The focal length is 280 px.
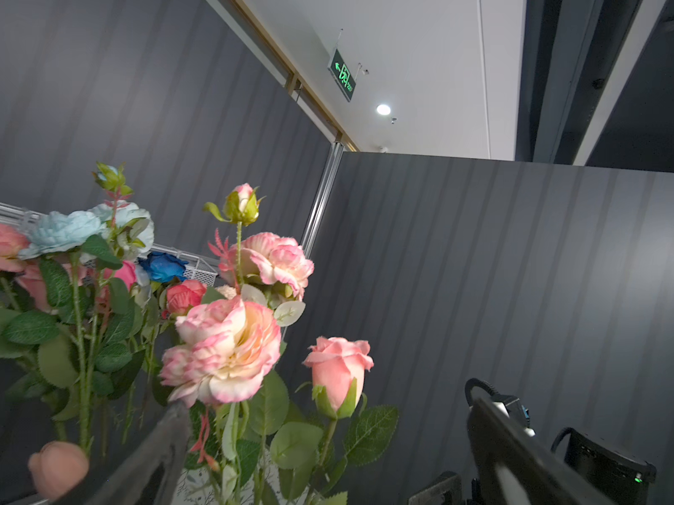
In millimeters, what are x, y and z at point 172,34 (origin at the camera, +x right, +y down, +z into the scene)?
(-312, -385, 524)

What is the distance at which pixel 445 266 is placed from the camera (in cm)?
75.8

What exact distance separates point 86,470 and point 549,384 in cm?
77.6

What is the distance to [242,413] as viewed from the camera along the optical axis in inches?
9.13

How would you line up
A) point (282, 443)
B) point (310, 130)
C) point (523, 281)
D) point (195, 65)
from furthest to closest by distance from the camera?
point (310, 130) → point (523, 281) → point (195, 65) → point (282, 443)

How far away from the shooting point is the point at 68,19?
1.355 feet

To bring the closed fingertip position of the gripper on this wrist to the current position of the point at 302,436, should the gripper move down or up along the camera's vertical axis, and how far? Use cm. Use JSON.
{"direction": "down", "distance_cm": 10.3}

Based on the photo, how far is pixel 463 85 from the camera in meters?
2.083

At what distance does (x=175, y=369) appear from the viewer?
167mm

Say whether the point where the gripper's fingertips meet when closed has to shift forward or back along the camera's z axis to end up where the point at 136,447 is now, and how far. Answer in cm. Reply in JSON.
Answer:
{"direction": "back", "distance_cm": 2.4}

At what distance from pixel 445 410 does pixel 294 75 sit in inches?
103.54

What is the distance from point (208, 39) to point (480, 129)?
2.502 meters

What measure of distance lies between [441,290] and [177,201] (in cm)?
66.6

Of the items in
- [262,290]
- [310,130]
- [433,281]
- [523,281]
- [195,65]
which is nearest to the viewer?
[262,290]

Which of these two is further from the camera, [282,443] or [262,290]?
[282,443]

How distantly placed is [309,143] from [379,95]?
186.4 centimetres

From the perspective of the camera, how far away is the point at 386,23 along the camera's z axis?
1.782 metres

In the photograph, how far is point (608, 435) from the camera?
557mm

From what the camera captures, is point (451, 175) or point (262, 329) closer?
point (262, 329)

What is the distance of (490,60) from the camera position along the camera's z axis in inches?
71.62

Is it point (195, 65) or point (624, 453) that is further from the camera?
point (195, 65)

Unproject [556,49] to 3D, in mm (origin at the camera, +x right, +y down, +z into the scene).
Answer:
(1584, -1378, 2095)

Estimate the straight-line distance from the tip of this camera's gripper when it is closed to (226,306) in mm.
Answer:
116

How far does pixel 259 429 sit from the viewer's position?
0.244m

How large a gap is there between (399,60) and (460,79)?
17.60 inches

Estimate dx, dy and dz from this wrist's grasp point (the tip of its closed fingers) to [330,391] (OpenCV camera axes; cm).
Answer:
(-0.2, 5.5, 13.6)

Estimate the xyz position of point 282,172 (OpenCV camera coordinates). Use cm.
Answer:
(-16.2, -22.1, 83.5)
